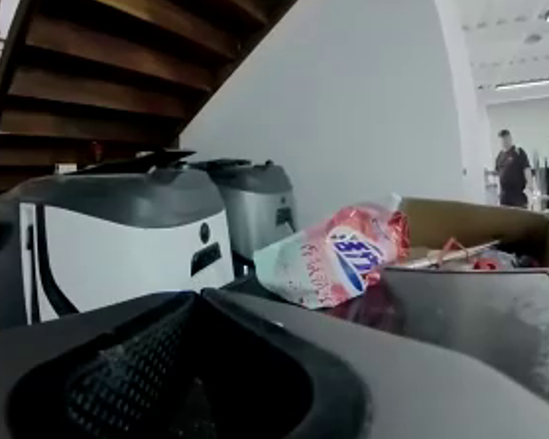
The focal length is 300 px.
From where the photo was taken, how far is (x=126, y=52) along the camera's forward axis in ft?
4.027

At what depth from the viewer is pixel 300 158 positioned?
5.893 feet

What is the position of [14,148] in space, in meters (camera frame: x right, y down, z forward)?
(-1.559, -0.349, 1.344)

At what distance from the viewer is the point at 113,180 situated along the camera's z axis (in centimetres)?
63.3

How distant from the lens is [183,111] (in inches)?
76.85

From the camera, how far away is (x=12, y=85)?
0.936 m

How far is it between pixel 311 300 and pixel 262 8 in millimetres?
1692

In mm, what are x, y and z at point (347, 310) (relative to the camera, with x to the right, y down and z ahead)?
(122, 152, 522)

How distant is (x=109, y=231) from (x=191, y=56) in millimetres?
1468

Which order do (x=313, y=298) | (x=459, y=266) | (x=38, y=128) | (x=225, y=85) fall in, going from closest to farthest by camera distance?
(x=313, y=298), (x=459, y=266), (x=38, y=128), (x=225, y=85)

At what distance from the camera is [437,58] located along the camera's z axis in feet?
4.505

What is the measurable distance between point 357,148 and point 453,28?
1085 millimetres

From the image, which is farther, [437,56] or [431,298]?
[437,56]

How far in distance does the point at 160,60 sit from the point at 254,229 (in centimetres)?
108.4

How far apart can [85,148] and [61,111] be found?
0.433 metres

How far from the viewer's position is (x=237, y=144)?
76.78 inches

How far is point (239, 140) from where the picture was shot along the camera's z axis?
6.344ft

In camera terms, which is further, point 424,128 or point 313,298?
point 424,128

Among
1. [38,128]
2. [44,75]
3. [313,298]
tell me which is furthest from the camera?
[38,128]

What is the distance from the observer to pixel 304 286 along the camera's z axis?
0.524m

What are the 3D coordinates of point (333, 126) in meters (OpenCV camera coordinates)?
(0.349, -0.508, 1.670)

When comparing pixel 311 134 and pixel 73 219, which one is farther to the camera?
pixel 311 134

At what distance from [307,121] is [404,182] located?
631mm
